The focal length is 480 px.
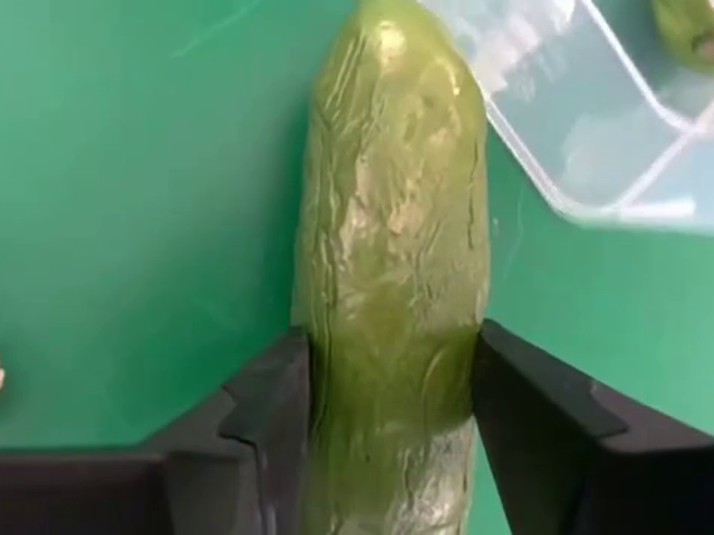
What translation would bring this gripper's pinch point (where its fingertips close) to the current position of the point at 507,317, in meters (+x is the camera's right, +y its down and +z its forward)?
(0.038, -0.005, 0.031)

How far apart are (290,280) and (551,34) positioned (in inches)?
3.67

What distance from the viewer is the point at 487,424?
0.300ft

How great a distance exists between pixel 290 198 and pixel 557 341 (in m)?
0.089

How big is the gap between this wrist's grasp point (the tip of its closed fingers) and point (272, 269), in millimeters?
33

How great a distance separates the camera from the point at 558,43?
129 millimetres

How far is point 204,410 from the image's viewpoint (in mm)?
66

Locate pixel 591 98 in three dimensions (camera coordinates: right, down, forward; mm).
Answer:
(64, -46, 136)

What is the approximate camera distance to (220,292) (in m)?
0.116

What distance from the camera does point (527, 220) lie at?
14.3 cm

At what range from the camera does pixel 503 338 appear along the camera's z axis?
9.6 centimetres

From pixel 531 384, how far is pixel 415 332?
0.081ft

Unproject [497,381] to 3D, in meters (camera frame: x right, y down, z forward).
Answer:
(0.025, 0.020, 0.087)

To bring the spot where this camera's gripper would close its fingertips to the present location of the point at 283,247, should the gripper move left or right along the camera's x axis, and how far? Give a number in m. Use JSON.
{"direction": "left", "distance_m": 0.023}

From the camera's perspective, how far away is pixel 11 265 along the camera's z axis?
102mm

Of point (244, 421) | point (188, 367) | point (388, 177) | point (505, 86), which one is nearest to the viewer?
point (244, 421)

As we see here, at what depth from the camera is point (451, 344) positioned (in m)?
0.096

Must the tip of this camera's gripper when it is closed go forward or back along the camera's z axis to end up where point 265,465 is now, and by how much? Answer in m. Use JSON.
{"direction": "back", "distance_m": 0.043}

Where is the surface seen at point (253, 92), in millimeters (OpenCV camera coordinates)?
(-26, -43, 118)

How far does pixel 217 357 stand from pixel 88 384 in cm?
2.9

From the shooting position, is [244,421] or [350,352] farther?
[350,352]

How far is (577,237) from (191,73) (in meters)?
0.118

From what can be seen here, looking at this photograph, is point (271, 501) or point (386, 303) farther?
point (386, 303)

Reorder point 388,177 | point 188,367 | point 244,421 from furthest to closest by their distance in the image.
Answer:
point 188,367, point 388,177, point 244,421

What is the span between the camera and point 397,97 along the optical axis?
91 mm

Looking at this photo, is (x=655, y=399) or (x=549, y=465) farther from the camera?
(x=655, y=399)
